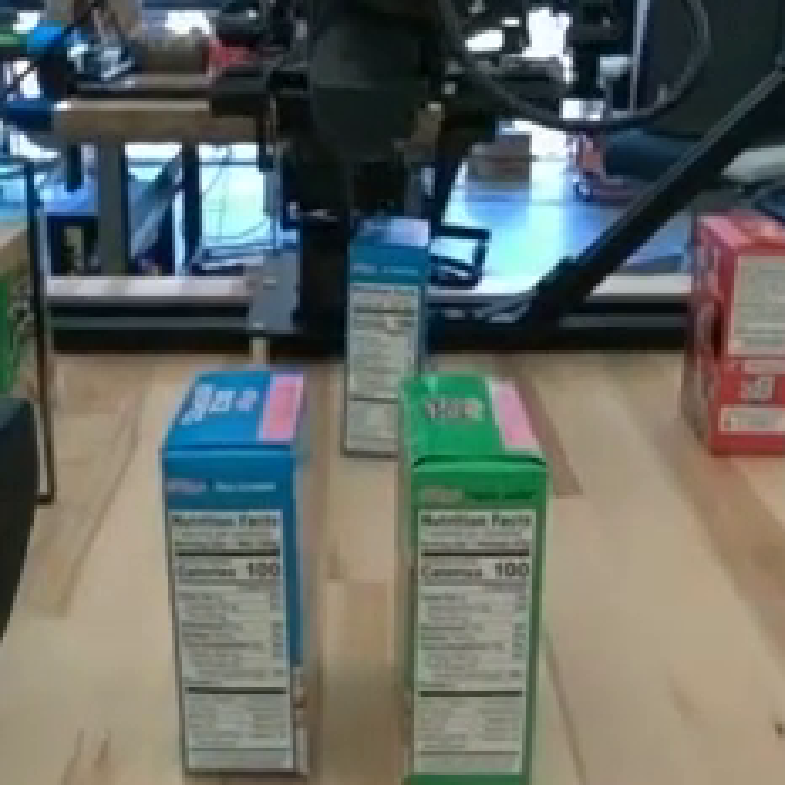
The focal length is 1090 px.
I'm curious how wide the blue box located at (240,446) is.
Approximately 4.5 centimeters.
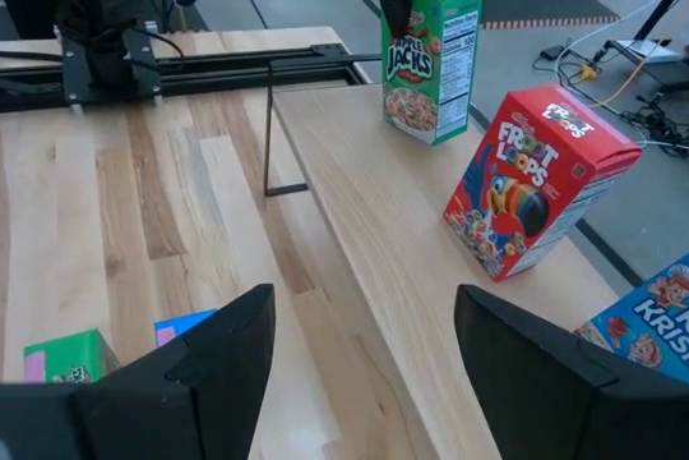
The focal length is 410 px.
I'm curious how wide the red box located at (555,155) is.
Approximately 7.8 centimeters.
